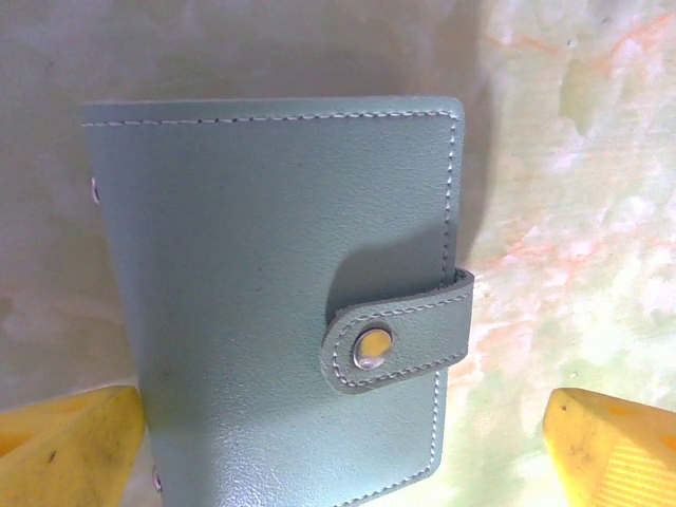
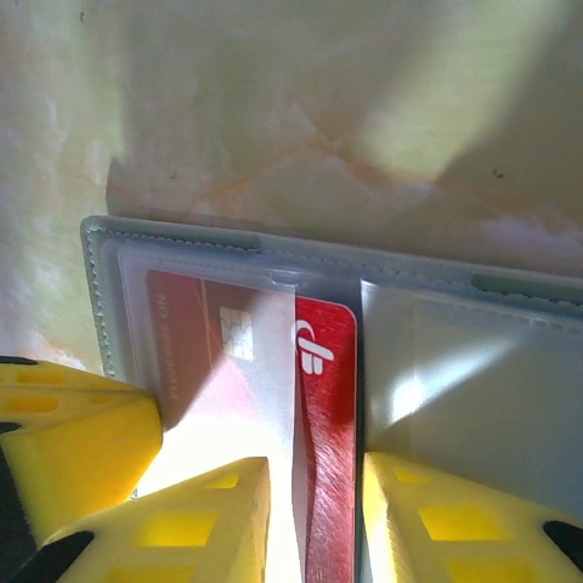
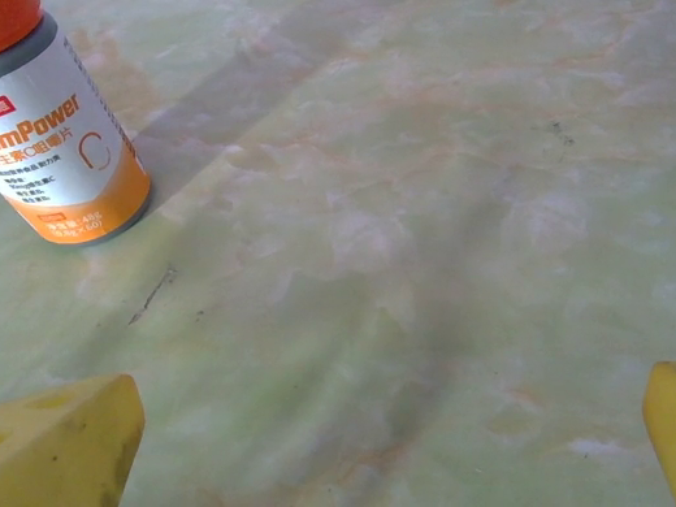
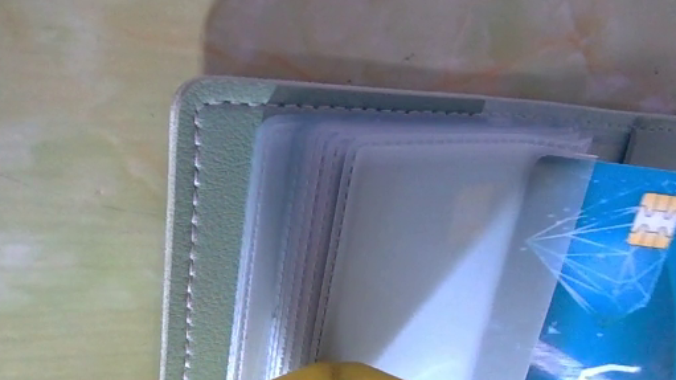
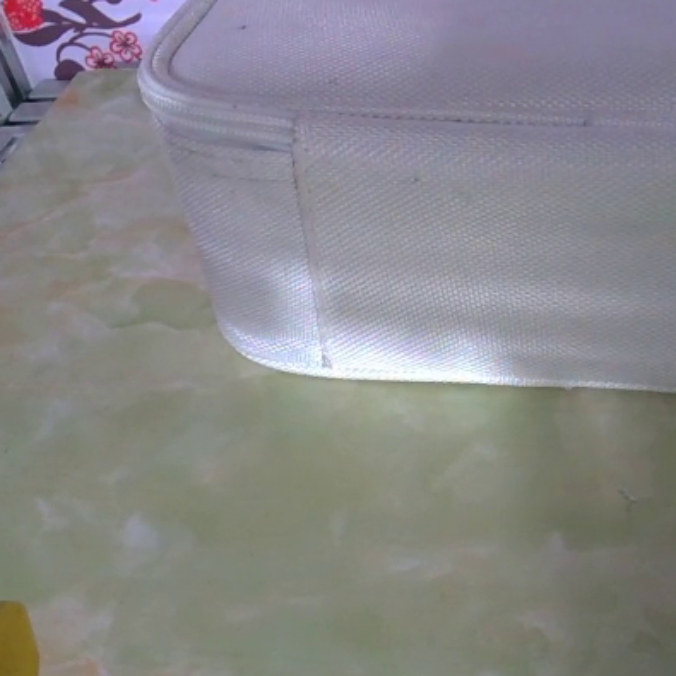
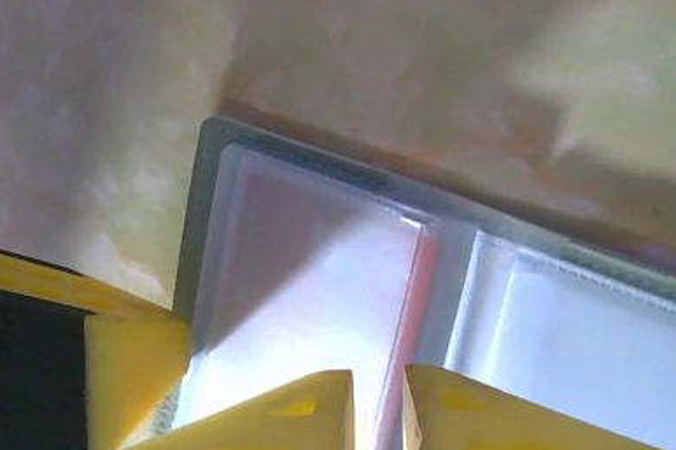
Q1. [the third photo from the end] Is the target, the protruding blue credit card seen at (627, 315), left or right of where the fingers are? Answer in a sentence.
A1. Compared with the jaws, the protruding blue credit card seen at (627, 315) is off to the right.

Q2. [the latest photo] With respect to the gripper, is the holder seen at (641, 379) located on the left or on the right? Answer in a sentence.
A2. Compared with the jaws, the holder seen at (641, 379) is off to the right.

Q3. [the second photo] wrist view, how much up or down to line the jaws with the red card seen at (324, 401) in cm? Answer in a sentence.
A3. In the end effector frame, the vertical misalignment between the approach axis and the red card seen at (324, 401) is 1.5 cm up.

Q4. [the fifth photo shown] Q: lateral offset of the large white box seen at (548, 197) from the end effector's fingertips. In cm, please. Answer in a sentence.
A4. To be in line with the large white box seen at (548, 197), the fingertips should slide 4.3 cm right.

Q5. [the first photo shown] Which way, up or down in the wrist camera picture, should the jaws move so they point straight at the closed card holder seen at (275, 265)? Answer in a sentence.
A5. The gripper, to aim squarely at the closed card holder seen at (275, 265), must move in the image up.

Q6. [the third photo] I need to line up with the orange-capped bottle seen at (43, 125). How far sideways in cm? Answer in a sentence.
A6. For the fingers to line up with the orange-capped bottle seen at (43, 125), the hand should shift 12.2 cm left.

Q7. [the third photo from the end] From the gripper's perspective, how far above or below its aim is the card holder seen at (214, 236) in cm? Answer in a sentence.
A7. To bring the jaws onto the card holder seen at (214, 236) vertically in the wrist view, the gripper should travel 2.6 cm up.

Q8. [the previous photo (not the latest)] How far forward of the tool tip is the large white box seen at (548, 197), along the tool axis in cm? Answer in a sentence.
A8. Measured along the approach axis, the fingertips are short of the large white box seen at (548, 197) by 9.6 cm.

